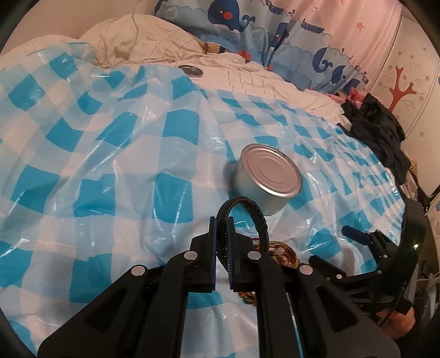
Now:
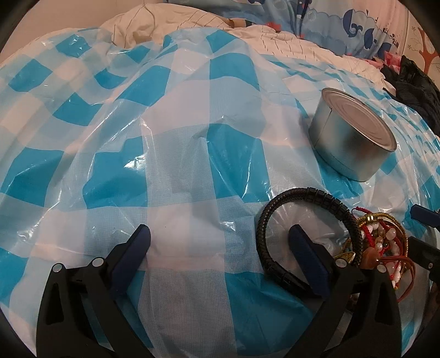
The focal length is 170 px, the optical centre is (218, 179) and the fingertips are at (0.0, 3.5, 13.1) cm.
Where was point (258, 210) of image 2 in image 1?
[182, 228]
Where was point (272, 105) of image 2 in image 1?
[205, 155]
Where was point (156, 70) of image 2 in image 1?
[127, 116]
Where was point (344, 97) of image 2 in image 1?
[266, 150]
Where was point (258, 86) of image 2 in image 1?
[197, 141]
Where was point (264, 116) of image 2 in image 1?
[196, 166]
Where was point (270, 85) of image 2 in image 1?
[209, 137]
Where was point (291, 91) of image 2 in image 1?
[226, 139]
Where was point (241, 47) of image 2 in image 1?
[194, 100]
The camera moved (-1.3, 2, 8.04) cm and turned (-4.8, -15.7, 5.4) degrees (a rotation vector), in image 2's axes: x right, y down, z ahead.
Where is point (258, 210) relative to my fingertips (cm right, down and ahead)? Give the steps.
Same point in image 1: (182, 228)
Lens distortion: too large to triangulate
Depth ~ 11.3 cm
Right of the camera = (x - centre x) * depth / focal length = (258 - 218) * 11.3 / 170 = 2.7 cm
Down from the camera = (y - centre y) * depth / focal length = (210 - 179) * 11.3 / 170 = 2.1 cm
Offset = (right, down, depth) - fingertips = (2.7, 2.1, 11.3) - (0.0, 3.5, 13.1) = (2.7, -1.4, -1.8) cm
Between the fingers? maybe
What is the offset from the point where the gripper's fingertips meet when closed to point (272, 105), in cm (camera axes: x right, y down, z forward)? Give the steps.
Same point in image 1: (205, 155)
Lens distortion: too large to triangulate
Depth ~ 15.8 cm
Right of the camera ~ 5.5 cm
Down from the camera ~ -7.7 cm
Offset = (right, down, depth) - fingertips = (5.5, -7.7, 15.8) - (0.0, 3.5, 13.1) = (5.5, -11.2, 2.7) cm
Between the fingers? no
